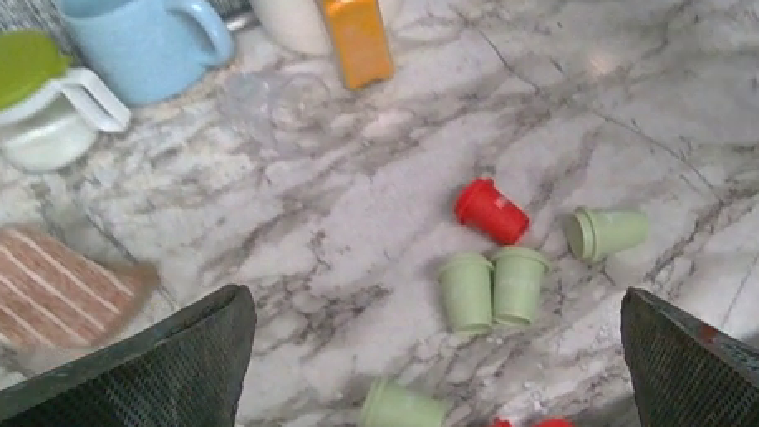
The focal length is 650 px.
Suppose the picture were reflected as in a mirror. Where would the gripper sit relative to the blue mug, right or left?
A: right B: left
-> B: left
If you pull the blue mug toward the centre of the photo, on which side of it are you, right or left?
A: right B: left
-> A: right
